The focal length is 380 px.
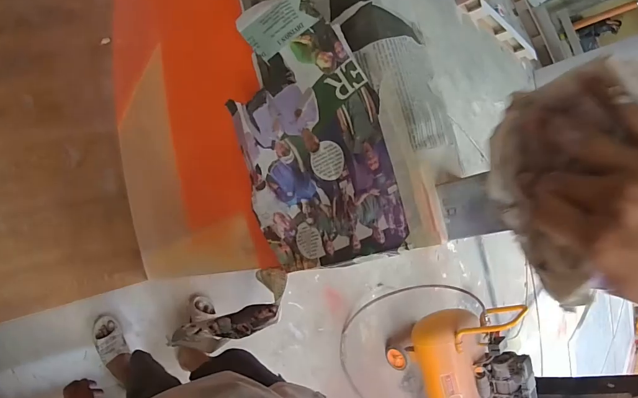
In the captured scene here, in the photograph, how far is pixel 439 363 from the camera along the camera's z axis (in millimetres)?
1566

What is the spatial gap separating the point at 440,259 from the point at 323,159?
1.946 m

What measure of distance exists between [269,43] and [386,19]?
0.117m

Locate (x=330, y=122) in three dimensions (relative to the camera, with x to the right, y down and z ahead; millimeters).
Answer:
(10, -75, 370)

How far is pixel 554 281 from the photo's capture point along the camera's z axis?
0.707 feet

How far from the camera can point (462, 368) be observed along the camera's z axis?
1528 millimetres

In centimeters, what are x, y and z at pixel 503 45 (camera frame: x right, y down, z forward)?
(190.9, -166.8, 348.7)

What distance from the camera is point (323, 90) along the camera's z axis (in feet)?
1.180

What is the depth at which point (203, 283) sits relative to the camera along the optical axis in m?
1.330

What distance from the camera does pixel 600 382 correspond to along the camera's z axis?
139.9cm

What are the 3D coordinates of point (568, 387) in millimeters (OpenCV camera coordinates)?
(1290, 1038, 1538)

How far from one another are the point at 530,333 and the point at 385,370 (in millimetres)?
1792

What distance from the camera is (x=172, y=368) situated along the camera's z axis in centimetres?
113.4

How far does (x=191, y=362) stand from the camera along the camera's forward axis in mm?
1116

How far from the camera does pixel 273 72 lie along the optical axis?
1.232 ft

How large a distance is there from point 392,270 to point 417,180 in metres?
1.677
